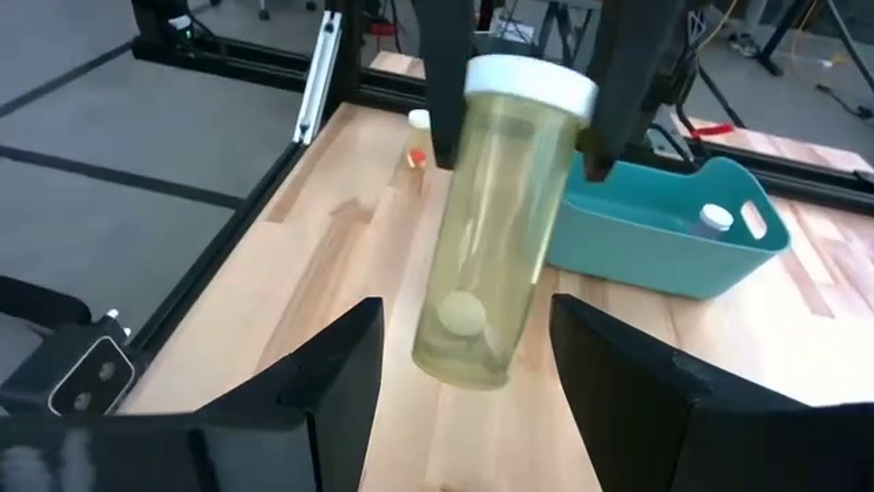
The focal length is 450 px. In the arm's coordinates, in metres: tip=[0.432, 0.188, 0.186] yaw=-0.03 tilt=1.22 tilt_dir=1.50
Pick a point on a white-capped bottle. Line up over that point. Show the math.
White-capped bottle: pixel (714, 216)
Going straight down, the gripper lands: below the image
Gap right in the image ≈ 0.250 m
Gap up in the image ≈ 0.238 m
Image right, in the arm's axes = (cos(yaw), sin(yaw)) = (cos(-0.03), sin(-0.03)) = (1.000, -0.030)
Image up, in the arm's axes = (-sin(yaw), cos(yaw)) = (0.030, 1.000)
Move = gap right × image right + gap up × image up = 0.250 × (1.000, -0.030) + 0.238 × (0.030, 1.000) = (0.257, 0.230) m
New position = tip + move = (0.432, 0.188) + (0.257, 0.230) = (0.689, 0.418) m
Length of the move = √(0.257² + 0.230²) = 0.345 m
Lined up before the move (within 0.02 m)? 0.345 ≥ 0.02, so no
